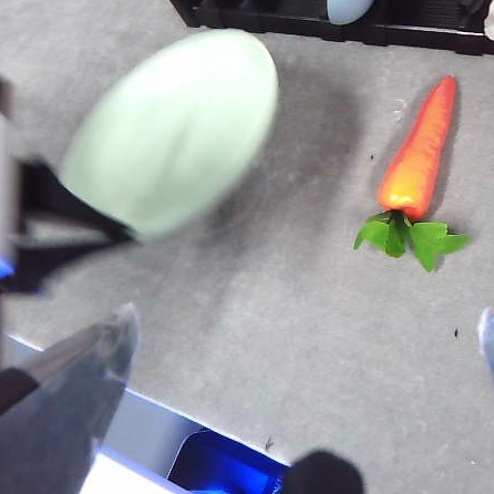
**Does the extended centerline of the gripper come within 33 millimeters of the carrot near (407,188)?**
no

**Question for the scene: gripper goes 150 millimeters ahead in its facing direction — is the carrot near (407,188) still beyond it?**
yes

**From where this photo was taken, how far away is the green plate near (177,131)? Give it in millimeters. Reply in plain English.**
The green plate near (177,131) appears at a camera distance of 433 millimeters.

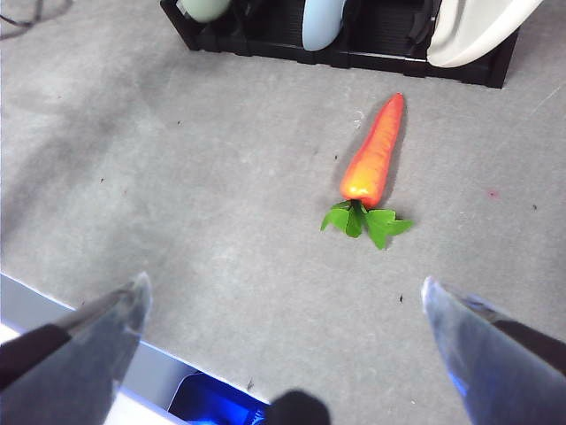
**Question for the scene: gripper goes 140 millimeters ahead in its facing direction — is the carrot near (363,185) still beyond it?**
yes

